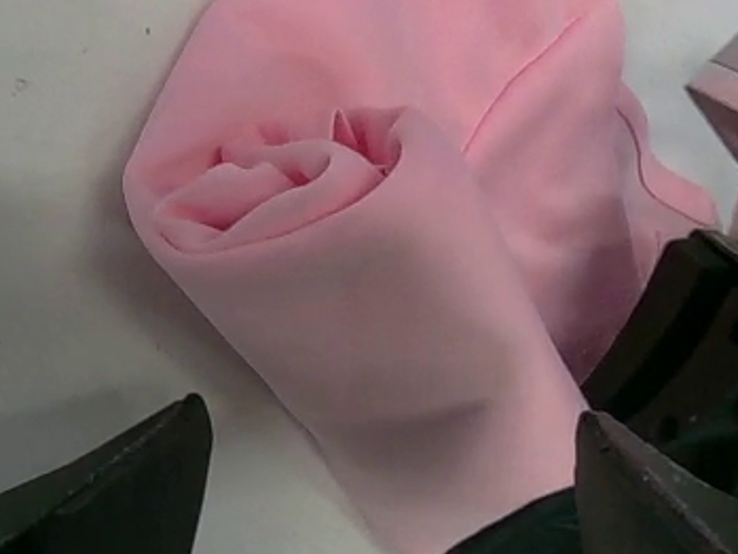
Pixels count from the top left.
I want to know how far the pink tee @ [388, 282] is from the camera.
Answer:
That's 163 mm.
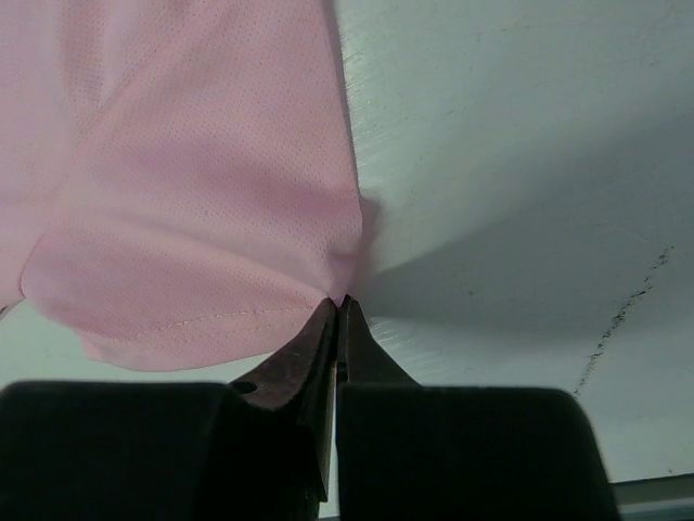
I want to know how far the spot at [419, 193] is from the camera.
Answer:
That's 131 mm.
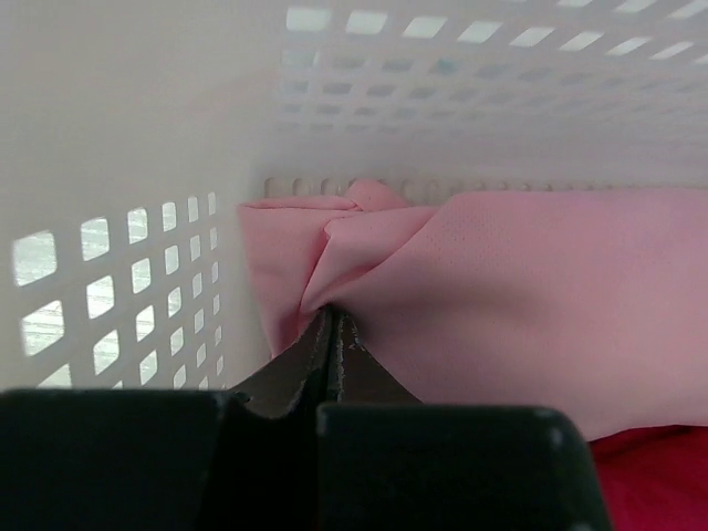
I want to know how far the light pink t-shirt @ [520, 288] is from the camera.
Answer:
That's 145 mm.
